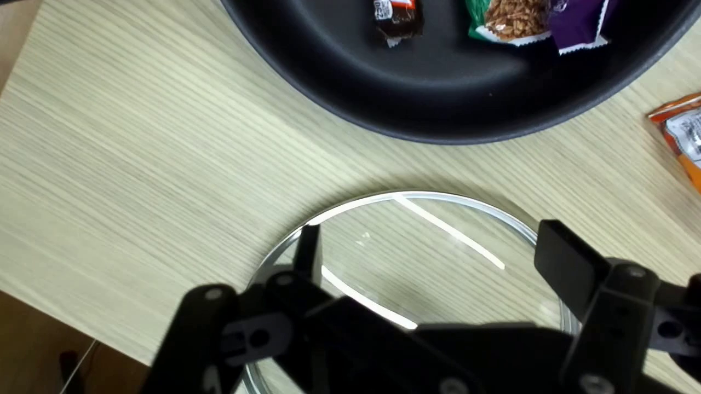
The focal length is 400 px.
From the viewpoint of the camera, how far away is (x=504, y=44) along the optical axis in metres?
0.26

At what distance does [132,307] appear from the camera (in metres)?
0.33

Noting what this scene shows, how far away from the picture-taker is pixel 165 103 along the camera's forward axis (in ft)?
0.90

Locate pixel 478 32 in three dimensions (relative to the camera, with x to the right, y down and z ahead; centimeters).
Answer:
(7.3, -9.4, 23.3)

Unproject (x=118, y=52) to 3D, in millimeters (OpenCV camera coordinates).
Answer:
(-157, -93, 265)

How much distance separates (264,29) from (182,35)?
8.0 centimetres

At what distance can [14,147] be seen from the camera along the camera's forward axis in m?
0.28

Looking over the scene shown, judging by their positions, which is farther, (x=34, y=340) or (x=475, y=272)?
(x=34, y=340)

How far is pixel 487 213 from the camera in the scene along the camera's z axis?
293 mm

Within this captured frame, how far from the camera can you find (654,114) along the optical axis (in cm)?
27.4

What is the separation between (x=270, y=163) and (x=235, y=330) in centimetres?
19.9

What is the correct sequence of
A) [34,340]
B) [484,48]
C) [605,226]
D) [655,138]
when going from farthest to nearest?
[34,340] > [605,226] > [655,138] > [484,48]

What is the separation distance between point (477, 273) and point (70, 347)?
134.4 centimetres

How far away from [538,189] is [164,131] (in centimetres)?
27.3

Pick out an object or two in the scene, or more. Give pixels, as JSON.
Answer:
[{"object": "glass lid", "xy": [415, 257]}]

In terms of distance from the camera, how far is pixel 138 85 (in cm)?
27.2

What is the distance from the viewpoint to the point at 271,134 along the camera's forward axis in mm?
283

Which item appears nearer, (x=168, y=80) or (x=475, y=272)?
(x=168, y=80)
